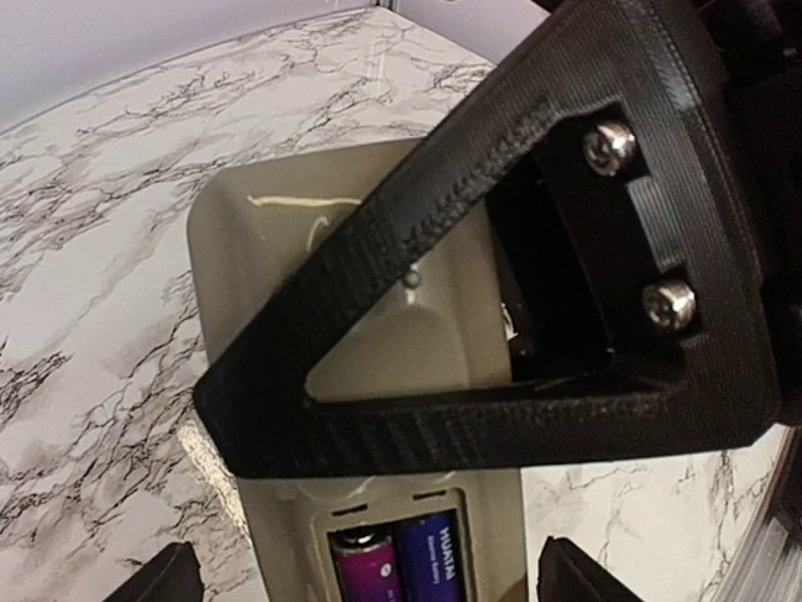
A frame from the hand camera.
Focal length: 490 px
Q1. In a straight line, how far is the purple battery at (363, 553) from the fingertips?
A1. About 2.4 centimetres.

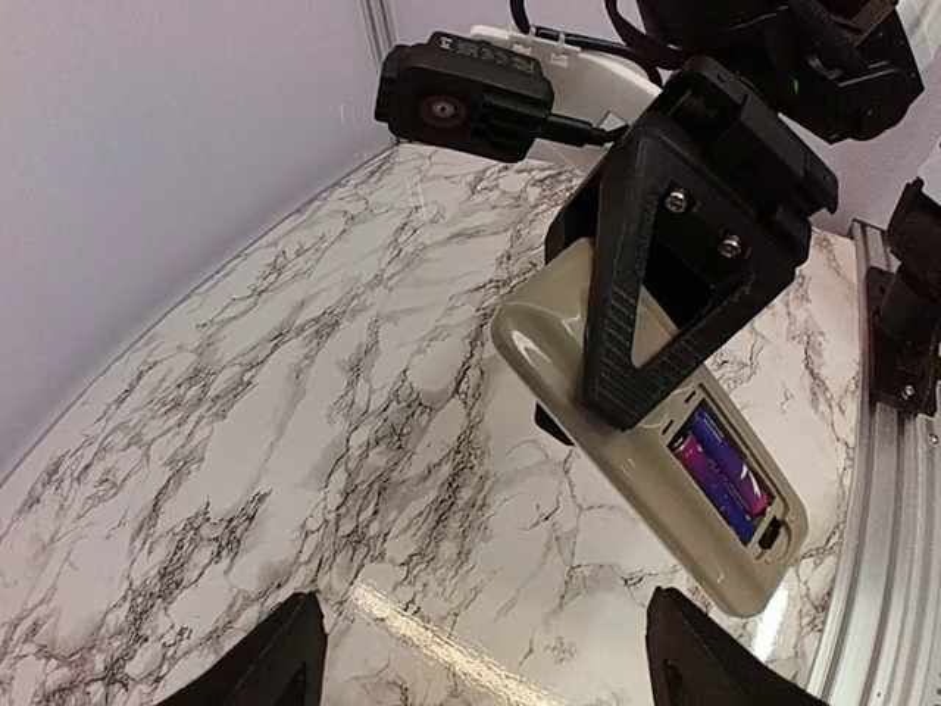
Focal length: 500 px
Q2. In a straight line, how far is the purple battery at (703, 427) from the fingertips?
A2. About 8.5 centimetres.

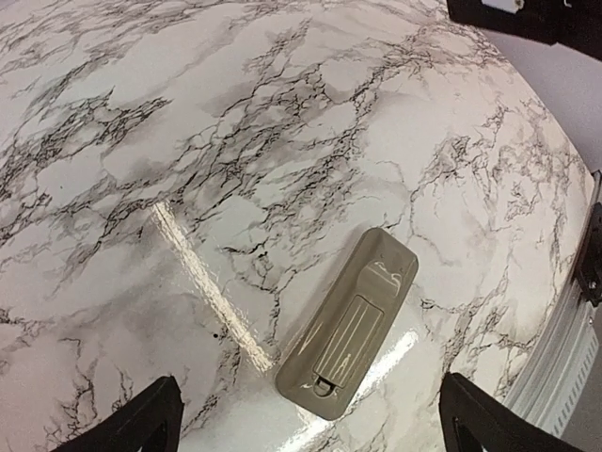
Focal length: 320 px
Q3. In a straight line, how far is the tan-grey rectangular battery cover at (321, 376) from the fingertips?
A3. About 8.6 centimetres.

